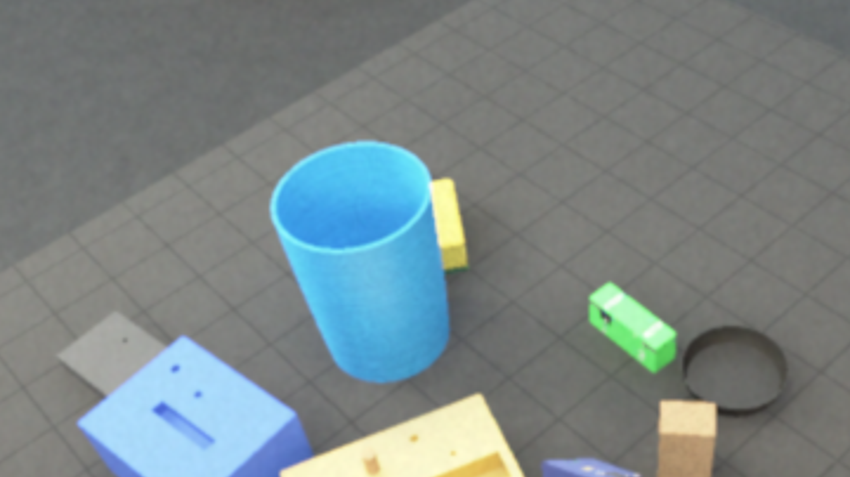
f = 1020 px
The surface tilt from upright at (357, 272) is 2°.
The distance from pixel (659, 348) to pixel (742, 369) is 72 mm.
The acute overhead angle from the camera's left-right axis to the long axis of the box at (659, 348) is 54°.
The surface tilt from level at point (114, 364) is 0°.
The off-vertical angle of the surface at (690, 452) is 0°.
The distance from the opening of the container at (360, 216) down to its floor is 159 mm.
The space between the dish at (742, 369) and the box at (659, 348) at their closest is 9 mm.
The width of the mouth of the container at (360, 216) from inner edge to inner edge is 115 mm.
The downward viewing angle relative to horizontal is 44°.
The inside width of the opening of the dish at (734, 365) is 83 mm.
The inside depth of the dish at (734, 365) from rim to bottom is 17 mm.
